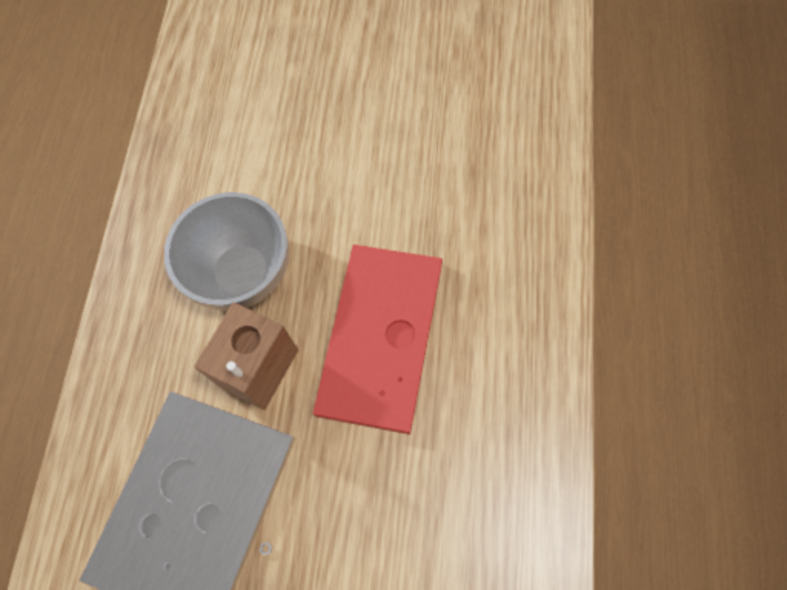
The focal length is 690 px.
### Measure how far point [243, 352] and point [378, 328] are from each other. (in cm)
12.7

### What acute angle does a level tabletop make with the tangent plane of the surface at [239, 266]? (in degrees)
0

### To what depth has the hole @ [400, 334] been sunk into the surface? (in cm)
0.7

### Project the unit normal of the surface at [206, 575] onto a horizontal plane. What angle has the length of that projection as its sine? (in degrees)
0

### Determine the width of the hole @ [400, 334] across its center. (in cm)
2.8

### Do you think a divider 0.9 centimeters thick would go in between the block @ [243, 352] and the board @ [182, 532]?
Yes.

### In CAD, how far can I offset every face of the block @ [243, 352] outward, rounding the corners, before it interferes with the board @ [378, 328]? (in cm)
3.0

